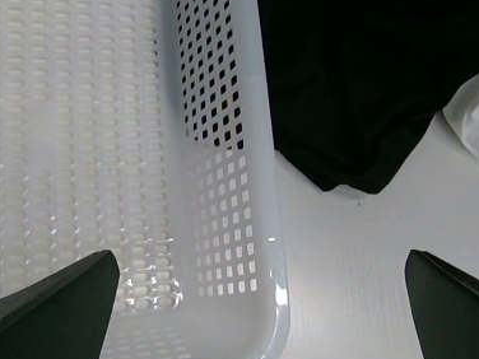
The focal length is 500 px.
If this photo were mirrored left to right, would the part of the basket seen at 63,99 end up on the left half? -> no
In a per-half count of items, which half's total, right or left, does the basket seen at 63,99 add to? -> left
